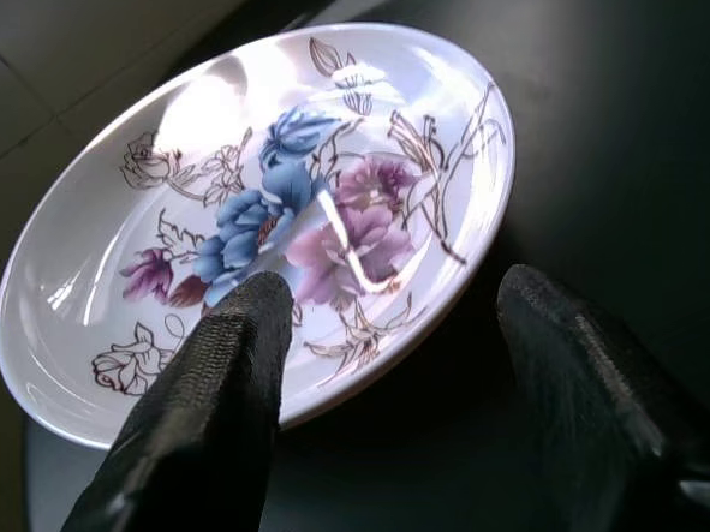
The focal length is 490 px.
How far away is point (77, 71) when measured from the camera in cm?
34.2

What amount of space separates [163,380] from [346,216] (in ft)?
0.45

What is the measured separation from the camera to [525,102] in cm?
21.6

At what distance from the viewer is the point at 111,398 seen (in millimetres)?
167

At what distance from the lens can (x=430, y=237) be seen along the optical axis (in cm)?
16.8

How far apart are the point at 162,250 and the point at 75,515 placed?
178 mm

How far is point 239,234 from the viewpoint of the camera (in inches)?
8.51

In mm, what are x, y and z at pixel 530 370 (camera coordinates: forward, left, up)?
(89, -32, -19)

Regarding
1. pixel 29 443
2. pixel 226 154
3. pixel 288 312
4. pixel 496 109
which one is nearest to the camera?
pixel 288 312

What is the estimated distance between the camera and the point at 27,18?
310 mm

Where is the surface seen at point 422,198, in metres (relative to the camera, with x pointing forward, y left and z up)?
(0.181, -0.025, 0.025)

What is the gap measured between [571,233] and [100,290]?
7.55 inches

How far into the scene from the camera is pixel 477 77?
164 mm

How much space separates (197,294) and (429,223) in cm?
10.1

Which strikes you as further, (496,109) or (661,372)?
(496,109)

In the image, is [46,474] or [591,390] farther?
[46,474]

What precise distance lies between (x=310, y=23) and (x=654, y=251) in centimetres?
28.3

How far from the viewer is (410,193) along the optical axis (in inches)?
7.34

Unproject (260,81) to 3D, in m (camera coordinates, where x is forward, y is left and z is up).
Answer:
(0.247, 0.049, 0.095)

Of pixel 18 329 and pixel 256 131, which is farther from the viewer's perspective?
pixel 256 131

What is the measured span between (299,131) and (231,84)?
52 mm

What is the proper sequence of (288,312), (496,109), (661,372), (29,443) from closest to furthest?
(661,372) < (288,312) < (496,109) < (29,443)

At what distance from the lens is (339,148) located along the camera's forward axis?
0.22 metres
